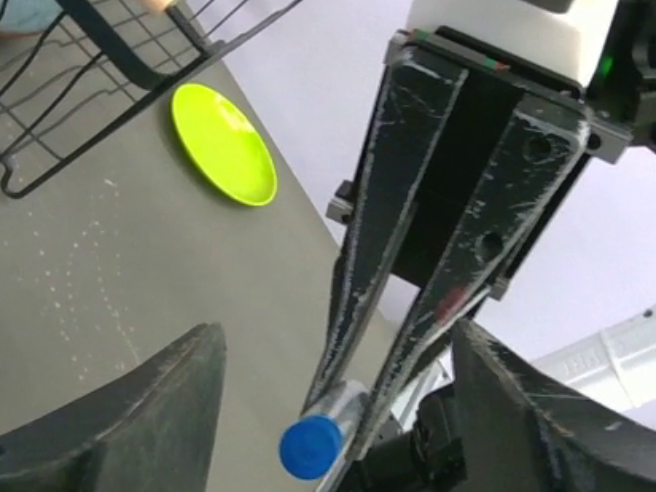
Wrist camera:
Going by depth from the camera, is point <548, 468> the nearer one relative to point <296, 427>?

Yes.

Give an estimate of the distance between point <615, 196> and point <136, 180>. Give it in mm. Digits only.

552

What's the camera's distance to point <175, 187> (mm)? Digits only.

584

